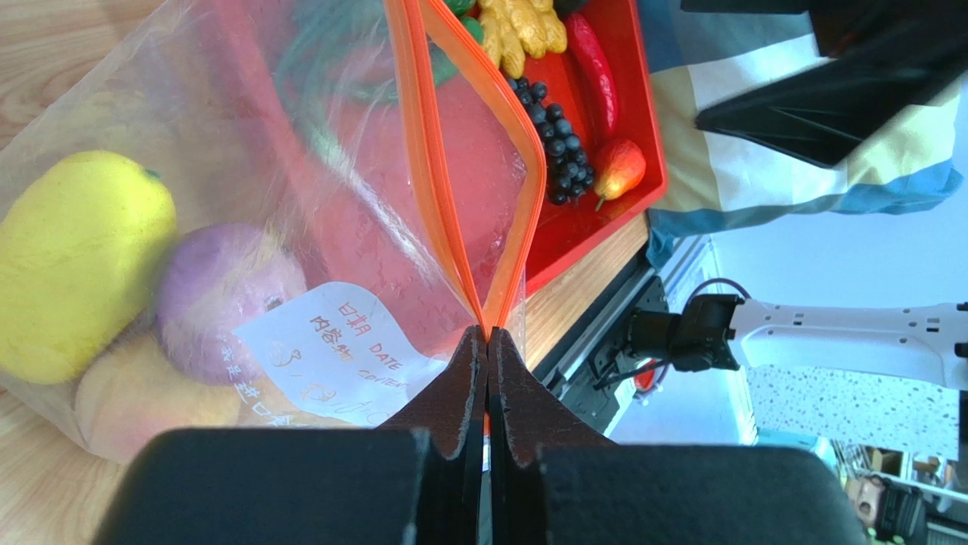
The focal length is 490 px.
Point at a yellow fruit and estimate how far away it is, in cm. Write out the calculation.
Location: (88, 232)
Endpoints: (88, 151), (88, 363)
Apparent size = 363 - 151 = 212 px
Physical size: about 9.6 cm
Depth = focal length * physical size / apparent size = 490 * 9.6 / 212 = 22.2 cm
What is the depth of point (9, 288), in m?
0.200
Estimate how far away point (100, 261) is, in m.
0.211
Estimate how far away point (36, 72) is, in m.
0.250
